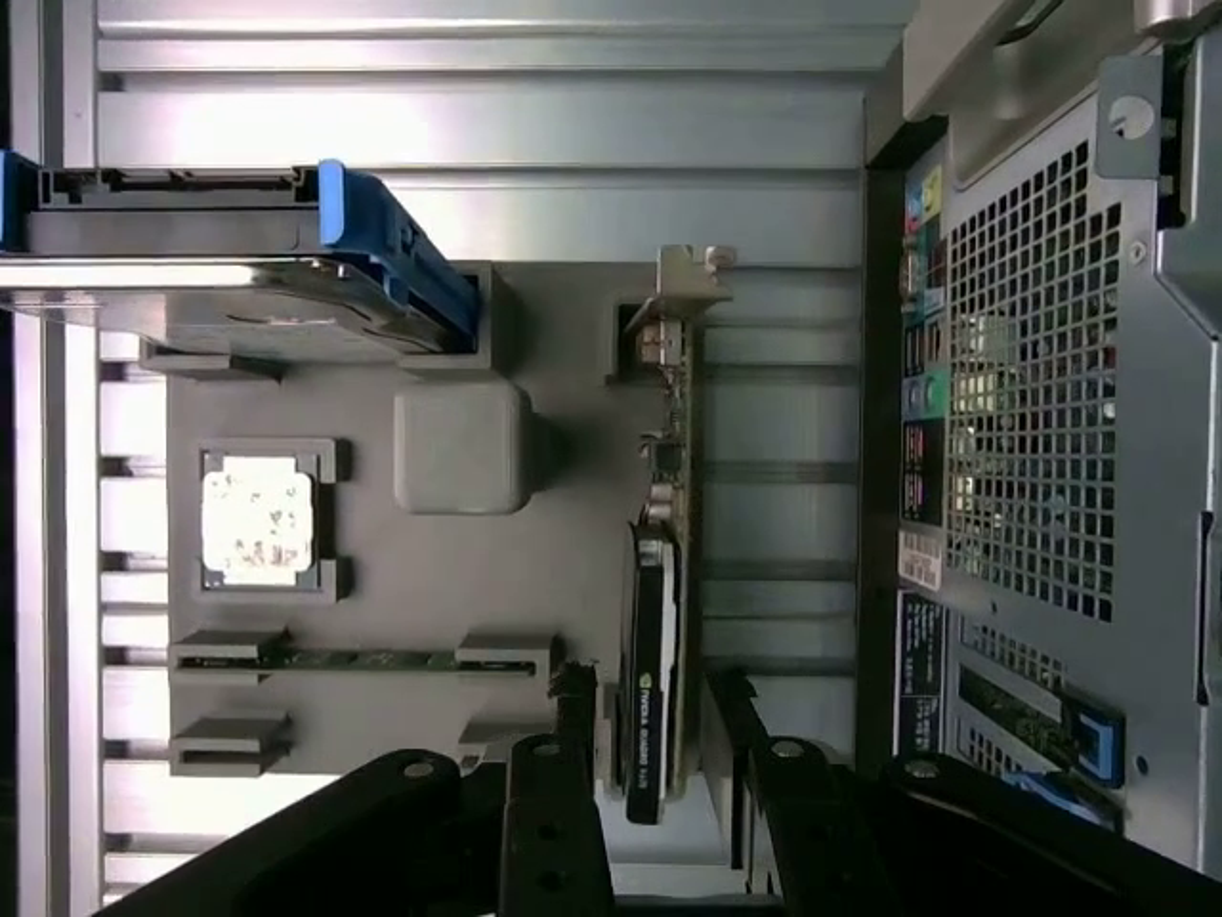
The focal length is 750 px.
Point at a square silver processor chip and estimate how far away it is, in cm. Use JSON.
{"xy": [256, 511], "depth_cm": 28.9}
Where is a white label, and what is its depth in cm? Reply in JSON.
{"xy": [919, 549], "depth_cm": 26.9}
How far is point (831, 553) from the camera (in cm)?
30.5
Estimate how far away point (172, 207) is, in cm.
15.3
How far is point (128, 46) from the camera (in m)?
0.31
